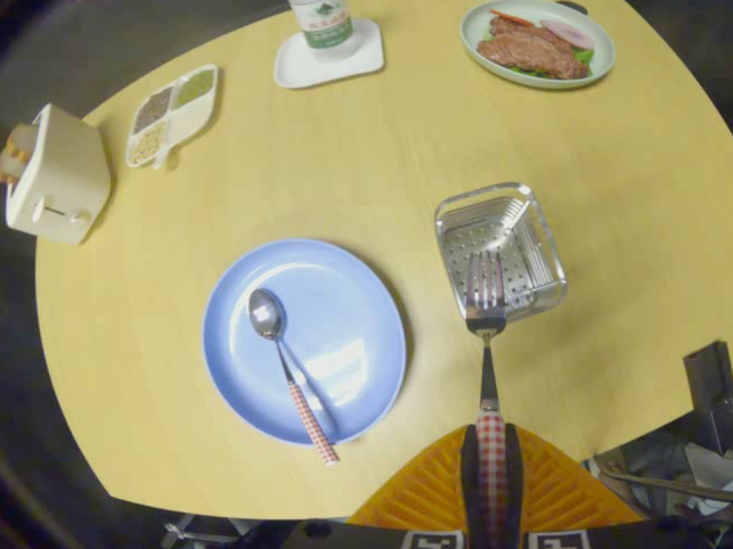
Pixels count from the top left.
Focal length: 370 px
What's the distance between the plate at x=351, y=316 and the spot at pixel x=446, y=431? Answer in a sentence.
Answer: I get 0.151m.
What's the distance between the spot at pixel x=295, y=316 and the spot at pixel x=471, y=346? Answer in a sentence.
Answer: I get 0.172m.
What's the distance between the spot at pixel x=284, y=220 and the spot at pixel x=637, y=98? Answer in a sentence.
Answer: I get 0.468m.
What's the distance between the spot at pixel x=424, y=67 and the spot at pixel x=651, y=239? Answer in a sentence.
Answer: I get 0.362m.
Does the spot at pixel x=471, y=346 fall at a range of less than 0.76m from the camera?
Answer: Yep
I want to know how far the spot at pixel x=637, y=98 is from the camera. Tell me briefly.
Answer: Roughly 0.339m.
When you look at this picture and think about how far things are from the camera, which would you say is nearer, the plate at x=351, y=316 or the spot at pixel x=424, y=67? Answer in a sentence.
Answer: The plate at x=351, y=316 sits closer.
